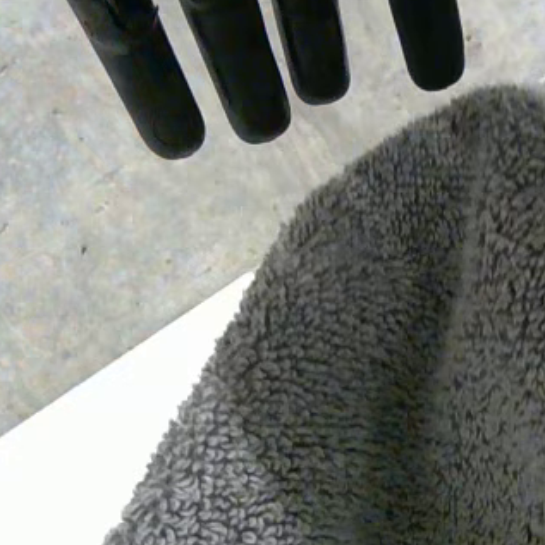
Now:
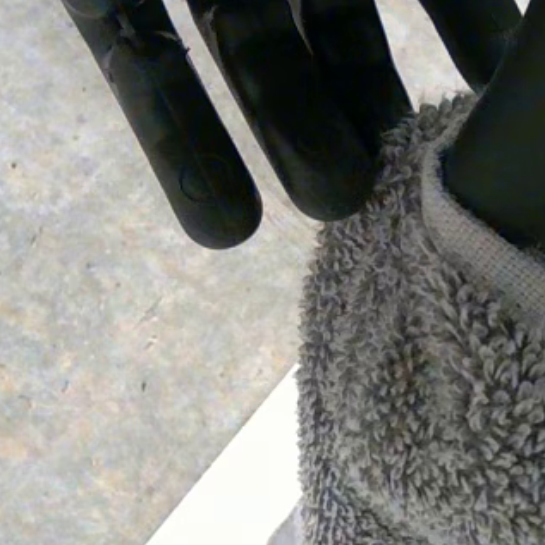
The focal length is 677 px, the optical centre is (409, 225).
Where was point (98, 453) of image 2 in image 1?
[22, 302]
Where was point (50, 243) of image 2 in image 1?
[20, 77]
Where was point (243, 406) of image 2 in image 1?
[182, 299]
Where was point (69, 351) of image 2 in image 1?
[15, 193]
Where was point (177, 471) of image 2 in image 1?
[98, 344]
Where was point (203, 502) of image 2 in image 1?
[107, 383]
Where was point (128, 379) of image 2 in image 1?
[69, 237]
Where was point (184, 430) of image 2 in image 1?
[115, 306]
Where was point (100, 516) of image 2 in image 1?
[9, 365]
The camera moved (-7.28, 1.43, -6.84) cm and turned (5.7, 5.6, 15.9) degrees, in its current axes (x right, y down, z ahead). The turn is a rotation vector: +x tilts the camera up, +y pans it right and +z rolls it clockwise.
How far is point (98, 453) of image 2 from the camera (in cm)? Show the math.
Same point in image 1: (22, 302)
Lens distortion: small
With the camera's turn undone = (22, 302) rotated by (-5.7, -5.6, -15.9) degrees = (-32, 500)
Disparity in x = -32 - 98 = -130 px
Pixels from centre = -32 - 409 = -441 px
Depth = (focal length * move right - pixels from centre * move ahead) / disparity = (677 * (-7.28) - (-441) * (-6.84)) / (-130) = (-4928.56 - 3016.44) / (-130) = -7945 / (-130) = 61.1 cm
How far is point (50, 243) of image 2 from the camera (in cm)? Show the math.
Same point in image 1: (20, 77)
Lens distortion: small
With the camera's turn undone = (20, 77) rotated by (-5.7, -5.6, -15.9) degrees = (-87, 265)
Disparity in x = -87 - 50 = -137 px
Pixels from centre = -87 - 409 = -496 px
Depth = (focal length * move right - pixels from centre * move ahead) / disparity = (677 * (-7.28) - (-496) * (-6.84)) / (-137) = (-4928.56 - 3392.64) / (-137) = -8321.2 / (-137) = 60.7 cm
